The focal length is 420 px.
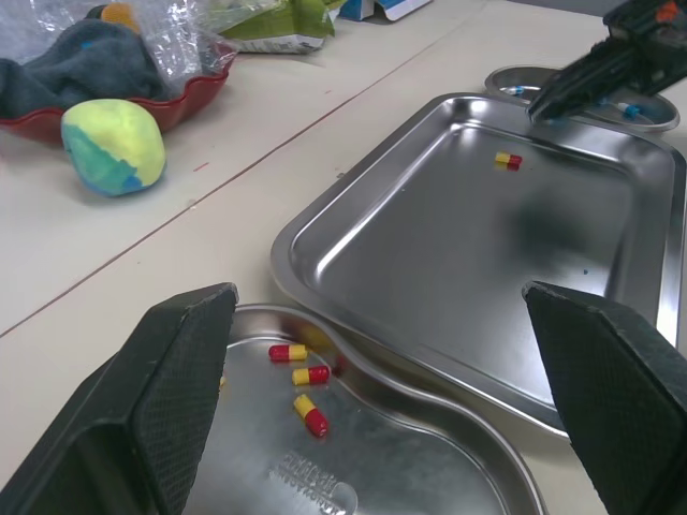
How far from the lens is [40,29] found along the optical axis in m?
0.35

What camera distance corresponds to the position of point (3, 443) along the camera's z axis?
0.18 m

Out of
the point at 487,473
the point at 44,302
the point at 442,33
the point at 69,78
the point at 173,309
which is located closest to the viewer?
the point at 173,309

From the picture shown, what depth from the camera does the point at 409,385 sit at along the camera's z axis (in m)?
0.19

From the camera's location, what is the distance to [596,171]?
34.5 cm

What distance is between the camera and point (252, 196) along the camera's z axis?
31.2cm

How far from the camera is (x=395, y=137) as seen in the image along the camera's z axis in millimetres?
344

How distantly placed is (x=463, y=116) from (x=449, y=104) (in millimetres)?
18

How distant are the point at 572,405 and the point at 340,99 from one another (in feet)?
1.35

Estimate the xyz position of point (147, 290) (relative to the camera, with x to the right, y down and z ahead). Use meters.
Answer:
(-0.116, 0.017, 0.245)

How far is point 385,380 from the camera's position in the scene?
0.618 feet

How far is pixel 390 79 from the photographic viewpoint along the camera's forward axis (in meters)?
0.47

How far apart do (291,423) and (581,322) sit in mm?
148

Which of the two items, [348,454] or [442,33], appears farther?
[442,33]

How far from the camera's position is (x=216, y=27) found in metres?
0.47

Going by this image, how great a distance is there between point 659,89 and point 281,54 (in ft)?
1.35

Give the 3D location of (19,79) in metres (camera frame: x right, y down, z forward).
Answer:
(-0.239, -0.133, 0.304)

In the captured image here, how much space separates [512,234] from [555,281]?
47 mm

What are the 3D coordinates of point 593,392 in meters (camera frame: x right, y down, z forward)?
(0.043, 0.023, 0.073)

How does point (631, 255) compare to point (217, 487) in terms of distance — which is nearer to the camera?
point (217, 487)

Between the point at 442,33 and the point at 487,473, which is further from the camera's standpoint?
the point at 442,33

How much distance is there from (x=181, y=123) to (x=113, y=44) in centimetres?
8.2

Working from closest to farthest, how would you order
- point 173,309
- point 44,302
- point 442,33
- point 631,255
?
point 173,309, point 44,302, point 631,255, point 442,33
